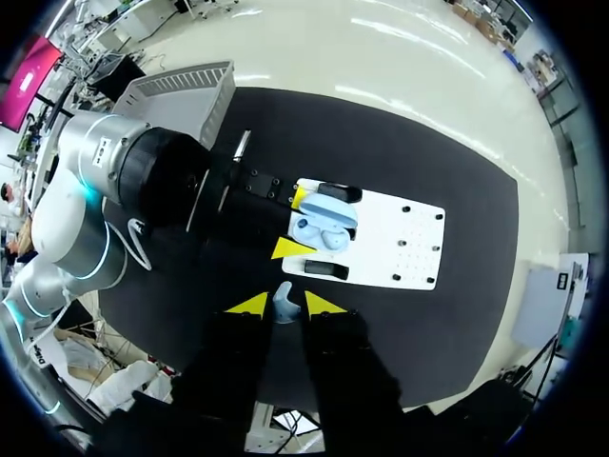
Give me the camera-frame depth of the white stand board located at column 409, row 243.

It's roughly 31.5 centimeters from the lens.

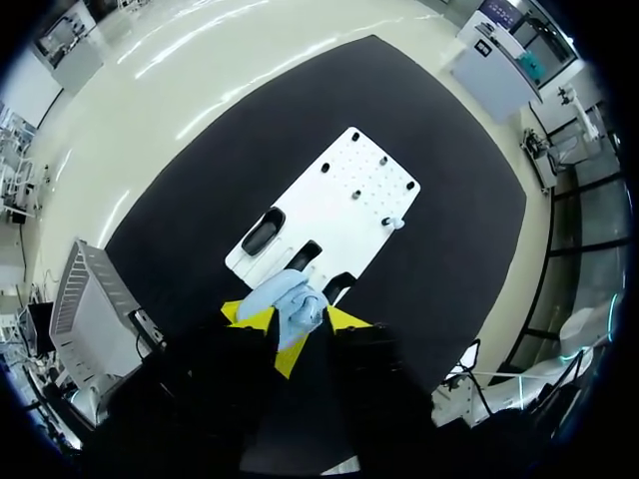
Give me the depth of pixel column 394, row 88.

It's roughly 35.6 centimeters from the lens.

